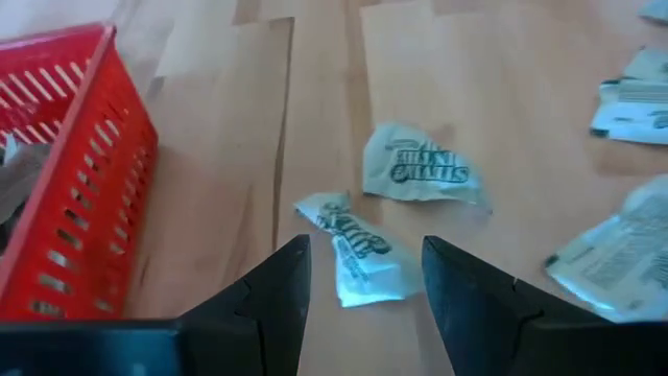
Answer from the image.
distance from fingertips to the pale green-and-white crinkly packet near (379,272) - 0.9 centimeters.
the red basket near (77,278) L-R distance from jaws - 9.1 centimeters to the left.
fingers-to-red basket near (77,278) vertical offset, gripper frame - 0.6 centimeters down.
